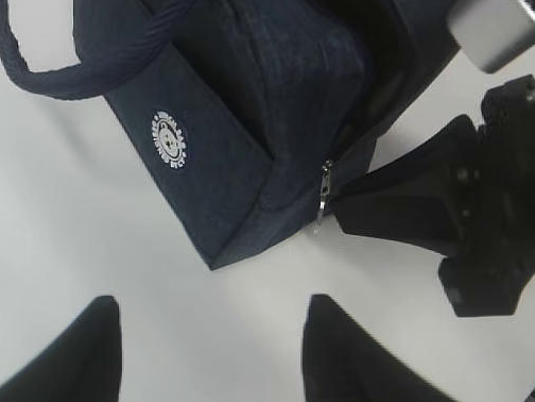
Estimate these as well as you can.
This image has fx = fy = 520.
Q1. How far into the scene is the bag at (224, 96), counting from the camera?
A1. roughly 21.0 centimetres

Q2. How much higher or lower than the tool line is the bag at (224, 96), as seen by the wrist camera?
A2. up: 3.7 centimetres

